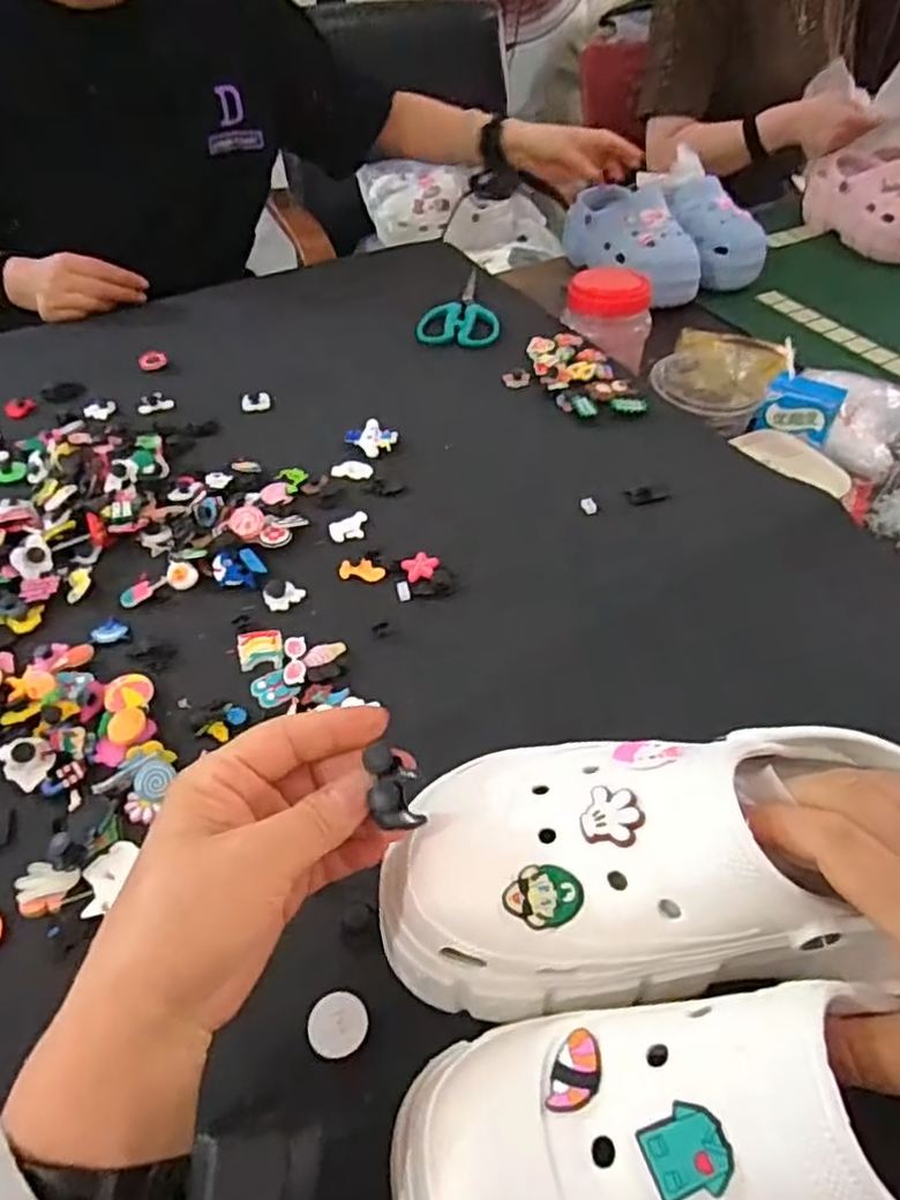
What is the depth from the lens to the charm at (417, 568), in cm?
52.1
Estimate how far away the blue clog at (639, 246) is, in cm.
110.2
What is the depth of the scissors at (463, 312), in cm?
80.6
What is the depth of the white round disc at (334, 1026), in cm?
32.2
